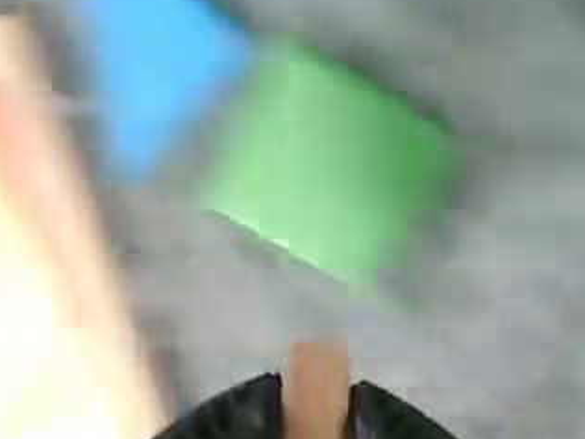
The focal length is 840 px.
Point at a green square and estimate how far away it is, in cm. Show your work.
Pixel: (330, 165)
Edge pixels: (233, 115), (420, 214)
Apparent span = sqrt((420 - 233)^2 + (214 - 115)^2) = 212 px
Physical span: about 4.0 cm
Depth = focal length * physical span / apparent span = 840 * 4.0 / 212 = 15.8 cm
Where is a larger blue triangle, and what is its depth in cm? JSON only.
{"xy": [165, 50], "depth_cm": 14.5}
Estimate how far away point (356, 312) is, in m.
0.172
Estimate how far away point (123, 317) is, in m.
0.165
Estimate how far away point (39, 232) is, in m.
0.163
